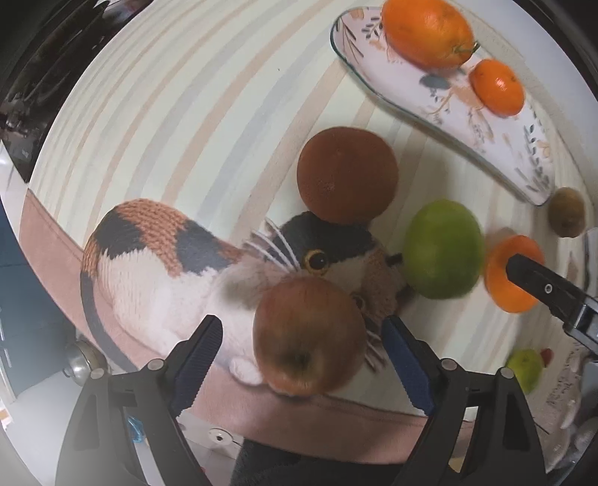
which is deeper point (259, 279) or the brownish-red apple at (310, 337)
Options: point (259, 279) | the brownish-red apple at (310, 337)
point (259, 279)
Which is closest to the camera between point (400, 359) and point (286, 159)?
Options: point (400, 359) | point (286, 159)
point (400, 359)
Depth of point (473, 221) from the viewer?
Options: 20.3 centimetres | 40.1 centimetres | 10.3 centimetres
10.3 centimetres
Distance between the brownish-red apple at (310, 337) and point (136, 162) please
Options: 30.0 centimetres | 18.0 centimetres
18.0 centimetres
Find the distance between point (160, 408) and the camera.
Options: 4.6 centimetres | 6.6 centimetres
4.6 centimetres
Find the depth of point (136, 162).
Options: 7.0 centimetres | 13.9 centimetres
13.9 centimetres
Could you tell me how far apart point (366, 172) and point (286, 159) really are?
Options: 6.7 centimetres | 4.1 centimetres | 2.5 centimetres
6.7 centimetres
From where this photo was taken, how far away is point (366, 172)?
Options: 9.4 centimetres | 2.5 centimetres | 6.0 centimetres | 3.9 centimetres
9.4 centimetres
